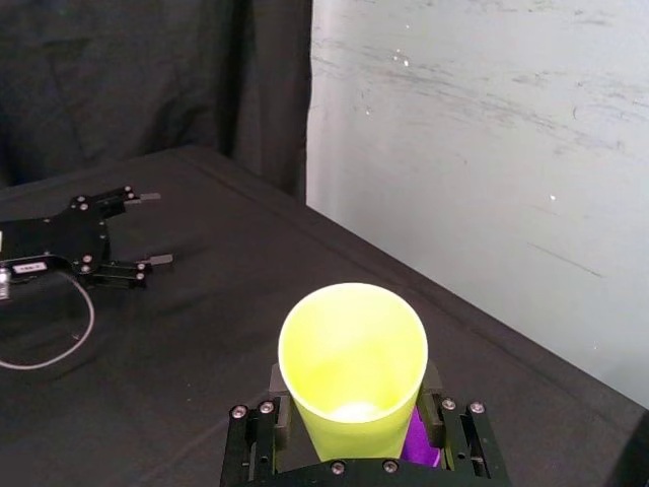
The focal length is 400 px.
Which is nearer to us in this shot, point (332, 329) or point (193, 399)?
point (332, 329)
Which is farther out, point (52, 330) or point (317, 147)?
point (317, 147)
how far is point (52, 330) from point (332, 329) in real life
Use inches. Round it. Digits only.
15
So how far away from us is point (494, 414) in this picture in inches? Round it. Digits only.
14
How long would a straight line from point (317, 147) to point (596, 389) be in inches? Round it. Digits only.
31
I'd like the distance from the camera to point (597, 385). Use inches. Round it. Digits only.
15
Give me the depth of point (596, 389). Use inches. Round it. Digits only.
15
